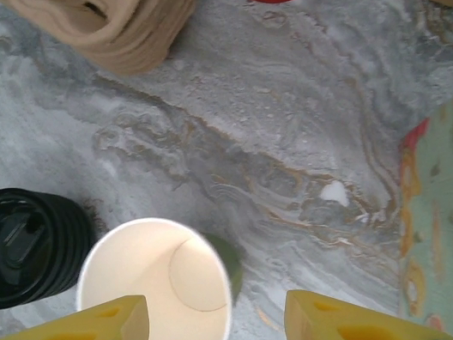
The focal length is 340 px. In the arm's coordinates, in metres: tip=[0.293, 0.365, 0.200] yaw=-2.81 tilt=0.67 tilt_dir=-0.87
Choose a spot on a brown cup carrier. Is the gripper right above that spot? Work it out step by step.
Brown cup carrier: pixel (122, 21)
Spot straight below the gripper: (277, 264)
Offset right in the picture ~ -0.077 m
Offset up in the picture ~ 0.152 m
Picture right, in the arm's axes = (cos(yaw), sin(yaw)) = (cos(-2.81), sin(-2.81)) = (-0.946, -0.326)
Picture up, in the arm's axes = (-sin(yaw), cos(yaw)) = (0.326, -0.946)
Move = offset right * picture right + offset up * picture up = -0.077 * (-0.946, -0.326) + 0.152 * (0.326, -0.946) = (0.122, -0.119) m
Target = tip + move = (0.293, 0.365) + (0.122, -0.119) = (0.415, 0.246) m
Distance to move = sqrt(0.122**2 + (-0.119)**2) = 0.170 m
Lined up (within 0.02 m)? 0.170 >= 0.02, so no
